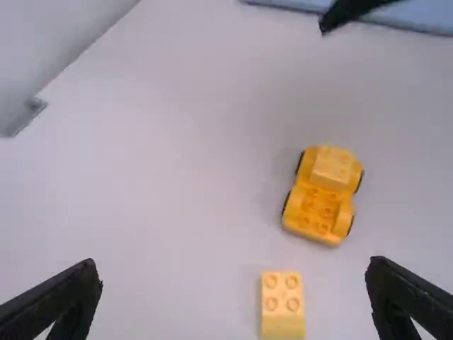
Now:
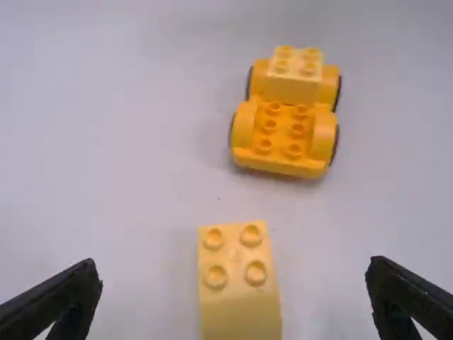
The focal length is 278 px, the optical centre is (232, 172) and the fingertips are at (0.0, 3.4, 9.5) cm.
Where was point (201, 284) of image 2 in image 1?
[263, 306]
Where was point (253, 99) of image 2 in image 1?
[301, 182]
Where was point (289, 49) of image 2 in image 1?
[330, 153]
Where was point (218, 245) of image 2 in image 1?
[273, 285]
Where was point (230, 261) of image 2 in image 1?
[280, 295]
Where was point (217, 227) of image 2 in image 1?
[274, 274]
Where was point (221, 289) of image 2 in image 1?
[273, 310]
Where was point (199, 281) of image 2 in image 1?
[262, 304]
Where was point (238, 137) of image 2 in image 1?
[289, 214]
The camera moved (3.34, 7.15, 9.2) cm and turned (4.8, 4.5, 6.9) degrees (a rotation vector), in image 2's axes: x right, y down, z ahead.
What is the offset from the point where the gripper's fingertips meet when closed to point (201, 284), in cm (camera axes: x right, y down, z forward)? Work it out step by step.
Same point in image 1: (263, 306)
Lens distortion: small
Without the rotation = (263, 306) rotated by (-4.8, -4.5, -6.9) degrees = (260, 331)
Disparity in x = 260 − 201 = 59 px
Pixels from centre = 260 − 232 = 28 px
Depth = (focal length × move right − pixels from centre × move ahead) / disparity = (278 × 3.34 − 28 × 9.2) / 59 = (928.52 − 257.6) / 59 = 670.92 / 59 = 11.4 cm
Right of the camera = (x − centre x) × depth / focal length = (201 − 232) × 11.4 / 278 = -1.3 cm
Down from the camera = (y − centre y) × depth / focal length = (284 − 172) × 11.4 / 278 = 4.6 cm
From the fingertips = (right, down, depth) − fingertips = (-1.3, 4.6, 11.4) − (0.0, 3.4, 9.5) = (-1.3, 1.2, 1.9) cm
Between the fingers? no
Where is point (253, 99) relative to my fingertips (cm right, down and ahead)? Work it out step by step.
Same point in image 1: (301, 182)
Lens distortion: small
Without the rotation = (301, 182) rotated by (-4.8, -4.5, -6.9) degrees = (281, 198)
Disparity in y = 198 − 99 = 99 px
Pixels from centre = 198 − 172 = 26 px
Depth = (focal length × move down − pixels from centre × move ahead) / disparity = (278 × 7.15 − 26 × 9.2) / 99 = (1987.7 − 239.2) / 99 = 1748.5 / 99 = 17.7 cm
Right of the camera = (x − centre x) × depth / focal length = (253 − 232) × 17.7 / 278 = 1.3 cm
Down from the camera = (y − centre y) × depth / focal length = (99 − 172) × 17.7 / 278 = -4.6 cm
From the fingertips = (right, down, depth) − fingertips = (1.3, -4.6, 17.7) − (0.0, 3.4, 9.5) = (1.3, -8.0, 8.2) cm
Between the fingers? no
